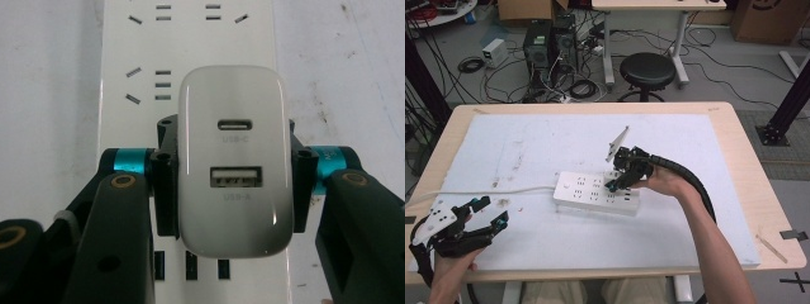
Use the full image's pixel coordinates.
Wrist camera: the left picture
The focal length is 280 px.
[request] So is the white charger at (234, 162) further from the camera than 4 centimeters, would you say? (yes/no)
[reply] yes
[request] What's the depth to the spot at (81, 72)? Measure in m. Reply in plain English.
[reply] The distance from the camera to the spot at (81, 72) is 0.164 meters.
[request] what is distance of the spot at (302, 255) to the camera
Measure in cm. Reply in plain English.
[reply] The spot at (302, 255) is at a depth of 14.9 centimeters.
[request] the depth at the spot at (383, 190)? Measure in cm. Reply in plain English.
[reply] The spot at (383, 190) lies at roughly 7.1 centimeters from the camera.
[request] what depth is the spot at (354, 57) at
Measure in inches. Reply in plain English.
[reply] Measured from the camera, the spot at (354, 57) is 6.6 inches away.
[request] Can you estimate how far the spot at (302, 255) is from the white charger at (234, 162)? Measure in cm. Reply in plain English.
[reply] The estimated distance from the spot at (302, 255) to the white charger at (234, 162) is 9.5 centimeters.
